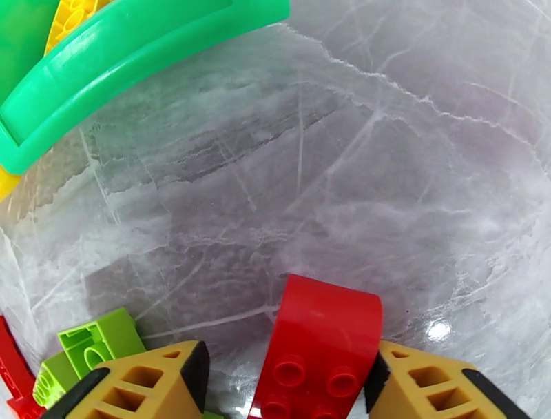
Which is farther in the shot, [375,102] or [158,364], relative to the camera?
[375,102]

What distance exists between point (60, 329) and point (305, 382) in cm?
13.0

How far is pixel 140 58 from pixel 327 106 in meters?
0.063

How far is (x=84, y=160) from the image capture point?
10.3 cm

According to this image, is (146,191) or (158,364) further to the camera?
(146,191)

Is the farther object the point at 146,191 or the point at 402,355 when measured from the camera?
the point at 146,191

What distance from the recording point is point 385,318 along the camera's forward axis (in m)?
0.092

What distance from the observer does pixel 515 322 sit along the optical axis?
8.6 cm

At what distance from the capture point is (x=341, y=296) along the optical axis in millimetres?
80

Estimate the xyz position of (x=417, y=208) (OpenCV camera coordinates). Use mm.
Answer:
(45, -1, 91)

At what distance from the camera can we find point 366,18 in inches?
3.61

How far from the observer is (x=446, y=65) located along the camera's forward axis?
89 millimetres

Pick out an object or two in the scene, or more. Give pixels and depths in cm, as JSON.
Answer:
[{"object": "grey marbled tabletop", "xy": [358, 165], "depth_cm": 9.3}, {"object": "red studded plastic brick", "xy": [323, 323], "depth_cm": 7.3}]

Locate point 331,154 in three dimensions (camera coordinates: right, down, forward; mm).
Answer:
(16, -18, 94)

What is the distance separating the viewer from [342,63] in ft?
0.304

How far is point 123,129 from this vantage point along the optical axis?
101mm

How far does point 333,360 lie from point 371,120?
7.6 cm

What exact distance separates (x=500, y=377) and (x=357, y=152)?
0.124 metres
